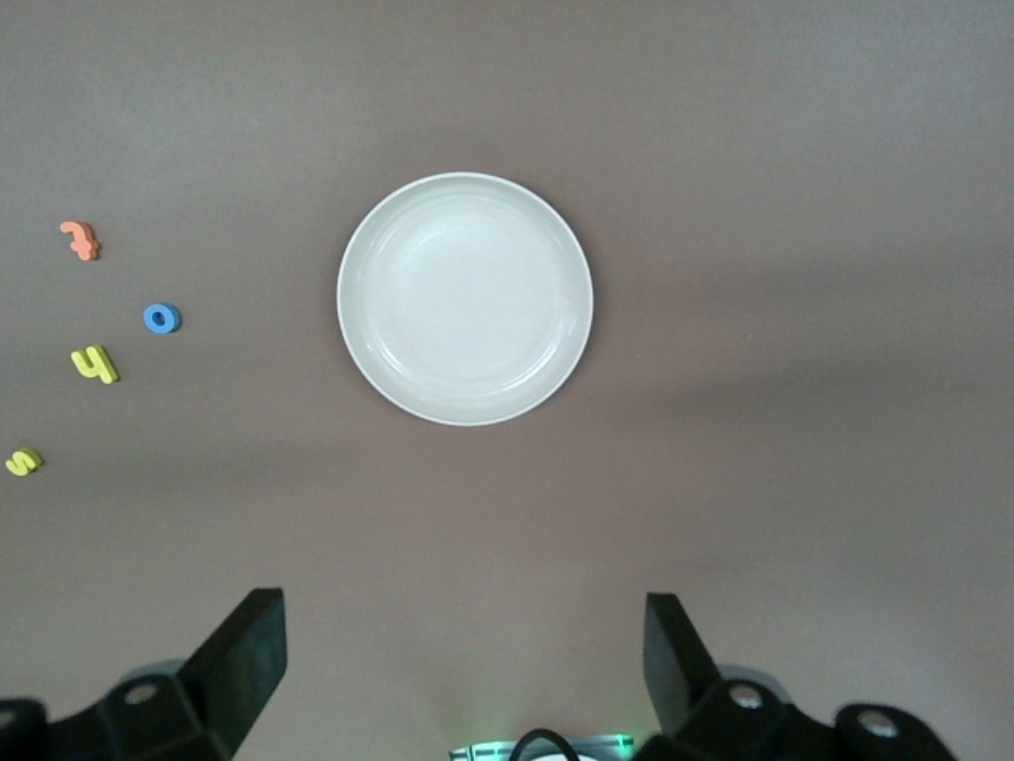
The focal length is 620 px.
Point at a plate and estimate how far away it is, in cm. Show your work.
Location: (466, 278)
Opposite edges: (338, 299), (591, 299)
Size in the image = 591 - 338 = 253 px
Actual size ~ 19.7 cm
Distance = focal length * actual size / size in the image = 620 * 19.7 / 253 = 48.3 cm
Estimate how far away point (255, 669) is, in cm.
13.3
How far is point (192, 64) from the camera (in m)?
0.443
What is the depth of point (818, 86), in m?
0.445
